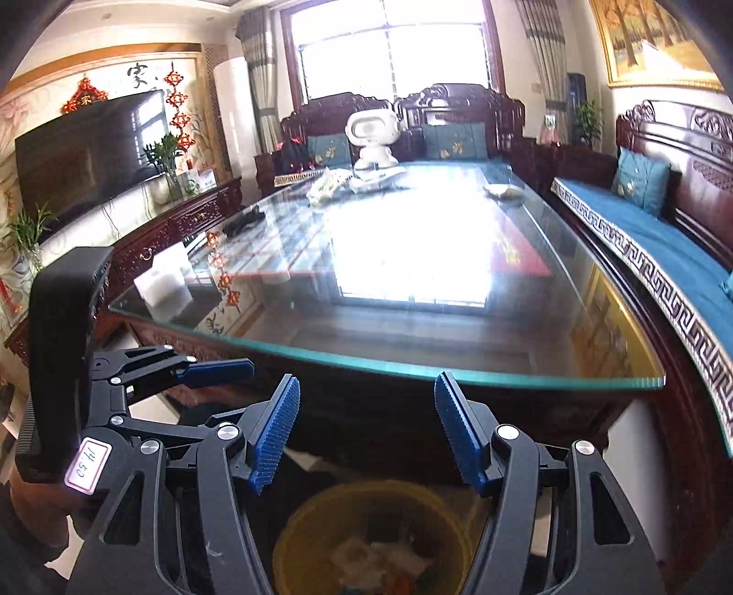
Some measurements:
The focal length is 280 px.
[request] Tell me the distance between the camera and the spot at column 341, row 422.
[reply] 35.4 centimetres.
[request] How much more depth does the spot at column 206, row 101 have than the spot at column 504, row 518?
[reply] 189.2 centimetres.
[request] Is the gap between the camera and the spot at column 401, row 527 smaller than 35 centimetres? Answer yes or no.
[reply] No.
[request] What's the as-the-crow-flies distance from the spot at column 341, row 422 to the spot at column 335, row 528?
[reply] 28.2 centimetres.
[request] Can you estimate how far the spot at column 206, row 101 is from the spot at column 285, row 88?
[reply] 83.4 centimetres.
